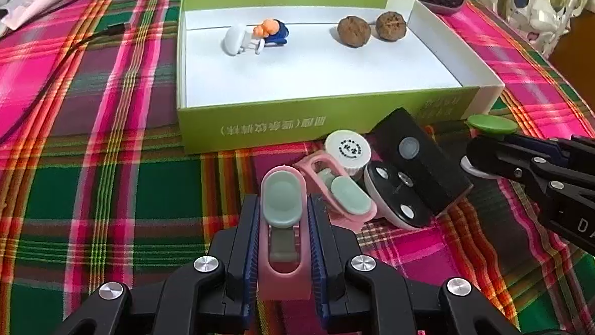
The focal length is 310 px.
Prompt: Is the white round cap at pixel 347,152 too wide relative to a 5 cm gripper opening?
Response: No.

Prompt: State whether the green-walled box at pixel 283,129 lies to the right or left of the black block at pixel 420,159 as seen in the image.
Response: Left.

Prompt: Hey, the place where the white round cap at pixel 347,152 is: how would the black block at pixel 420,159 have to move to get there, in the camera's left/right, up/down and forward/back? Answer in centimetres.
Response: 4.3 cm to the left / 0.5 cm up / 0.2 cm forward.

